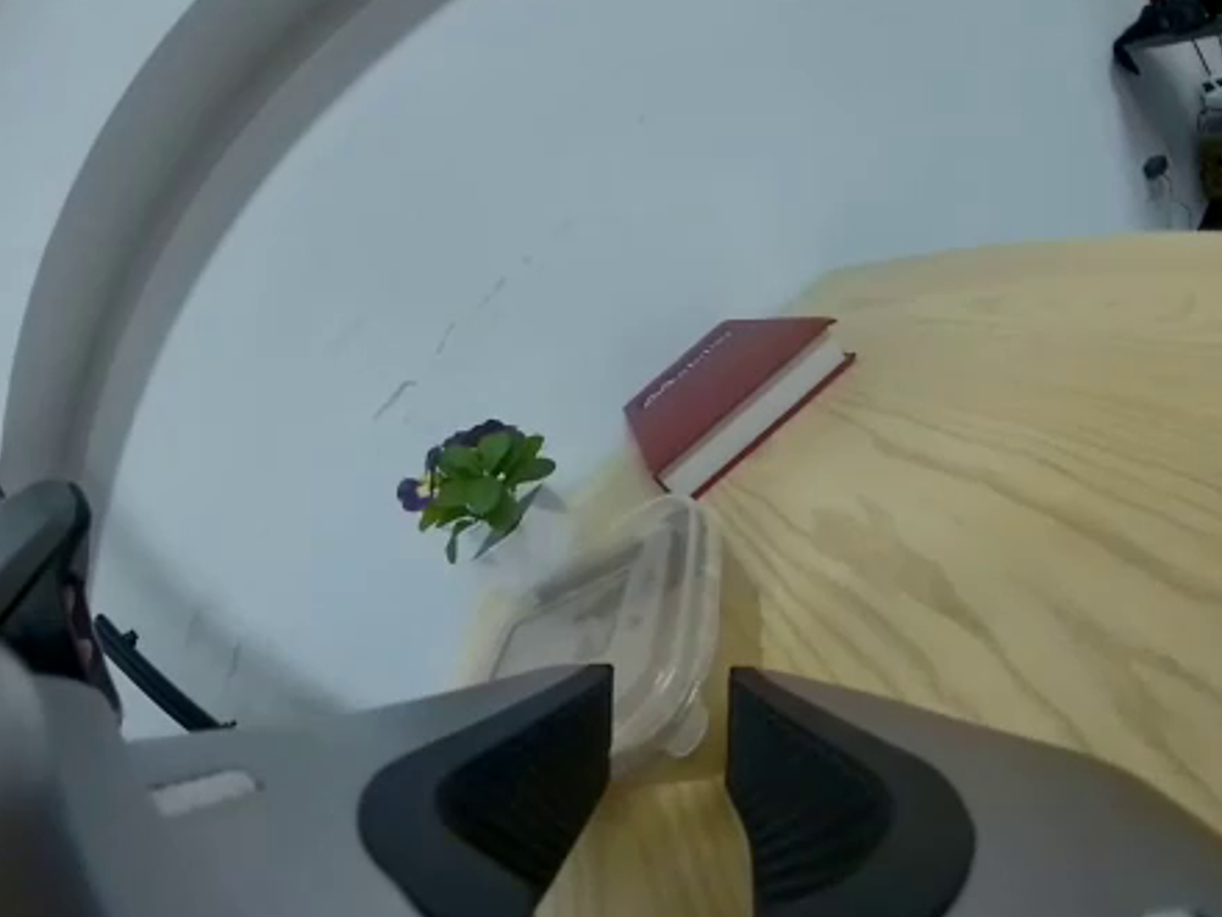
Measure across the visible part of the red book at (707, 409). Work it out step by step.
Real size ≈ 17.4 cm
Endpoints: (646, 462), (817, 316)
Size in the image = √((817 − 646)² + (462 − 316)²) = 225 px
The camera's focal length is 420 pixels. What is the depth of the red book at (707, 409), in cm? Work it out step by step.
Depth = focal length × real size ÷ size in the image = 420 × 17.4 ÷ 225 = 32.5 cm
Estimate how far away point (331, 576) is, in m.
0.49
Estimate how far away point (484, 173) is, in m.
0.40
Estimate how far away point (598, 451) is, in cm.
52.1
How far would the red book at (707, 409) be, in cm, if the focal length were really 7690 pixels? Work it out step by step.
Depth = focal length × real size ÷ size in the image = 7690 × 17.4 ÷ 225 = 594.7 cm
